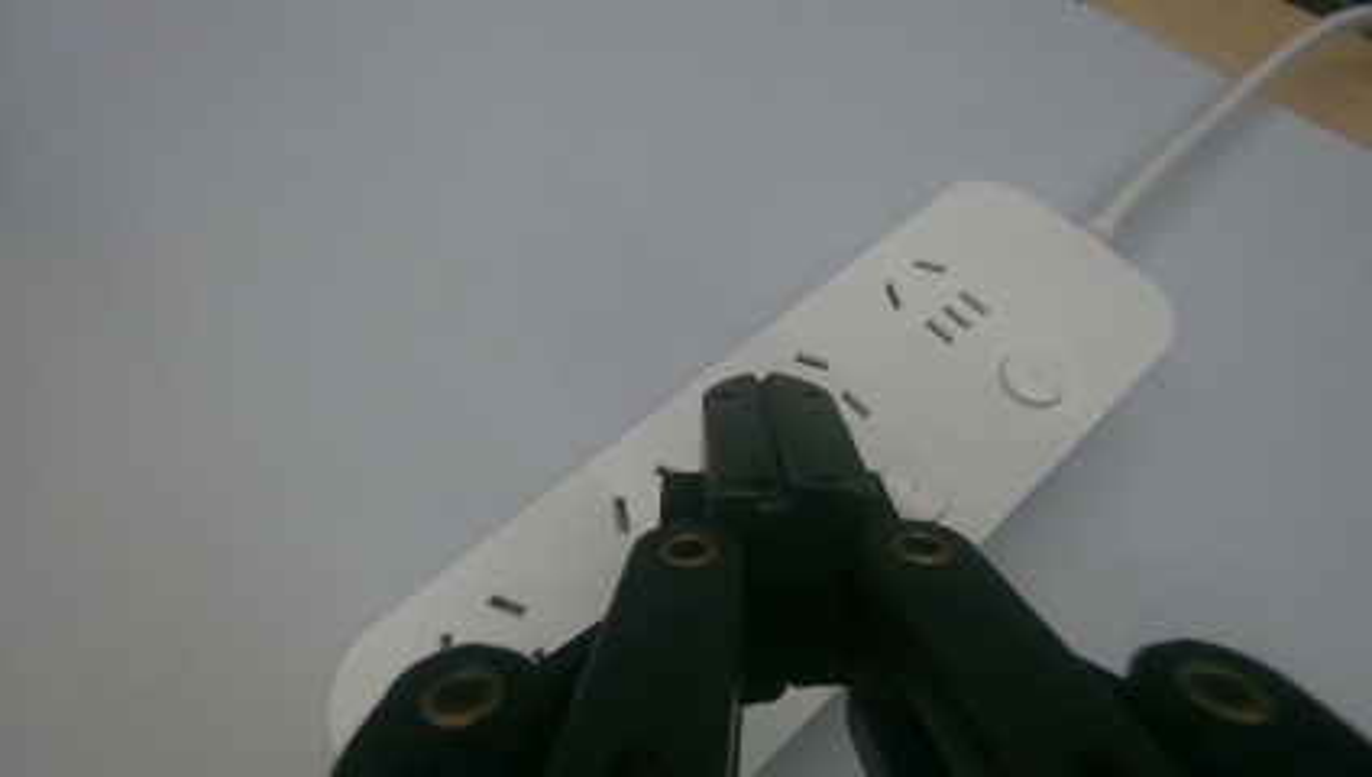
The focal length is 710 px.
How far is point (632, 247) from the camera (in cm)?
21.9
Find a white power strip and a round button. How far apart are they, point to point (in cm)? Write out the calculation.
White power strip: pixel (988, 328), depth ≈ 16.7 cm
Round button: pixel (1030, 367), depth ≈ 16.0 cm
Offset across the image ≈ 1.2 cm
Depth offset = 16.7 - 16.0 = 0.7 cm
Total distance = √(offset across the image² + depth offset²) = √(1.2² + 0.7²) = 1.4 cm
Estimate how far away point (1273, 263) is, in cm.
21.5
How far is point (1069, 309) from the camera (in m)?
0.17
